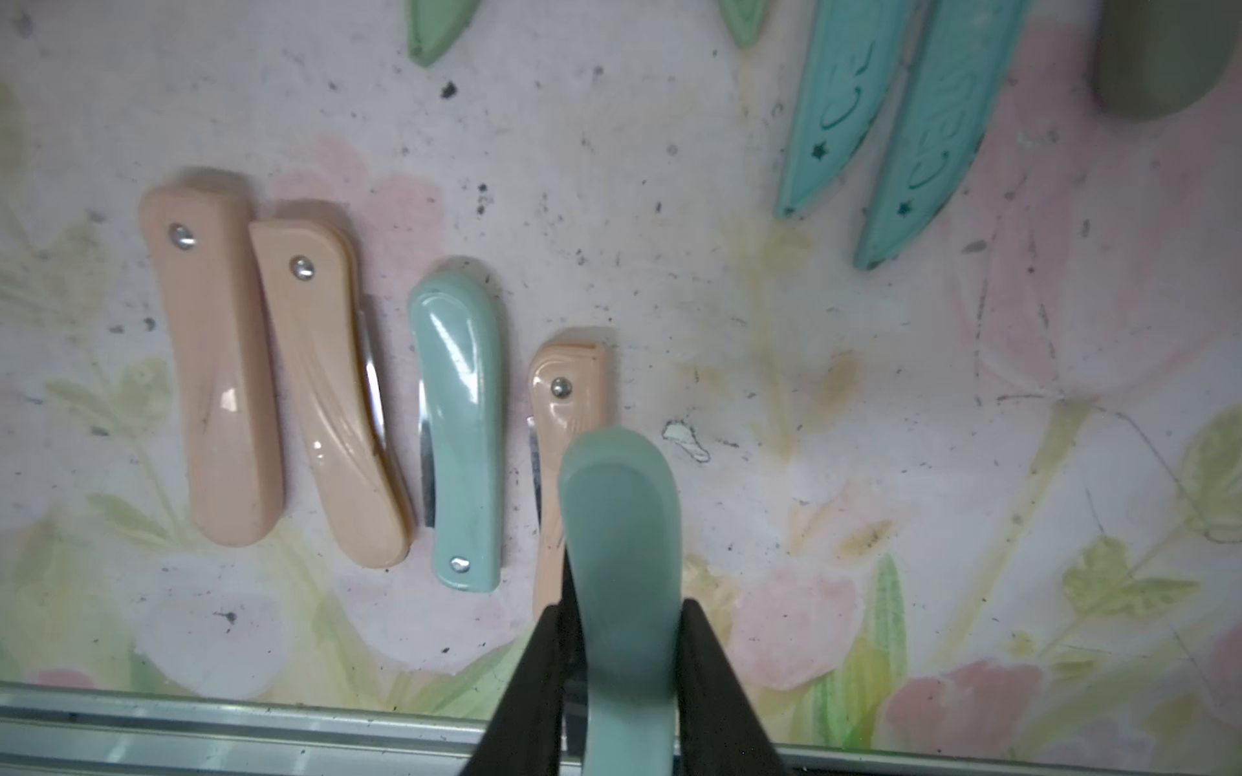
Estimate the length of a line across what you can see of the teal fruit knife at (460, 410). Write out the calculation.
Physical size ≈ 9.7 cm
Edge pixels: (450, 270), (475, 591)
Size in the image = √((475 - 450)² + (591 - 270)²) = 322 px
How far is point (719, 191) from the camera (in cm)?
11.1
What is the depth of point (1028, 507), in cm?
14.7
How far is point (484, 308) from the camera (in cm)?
11.5
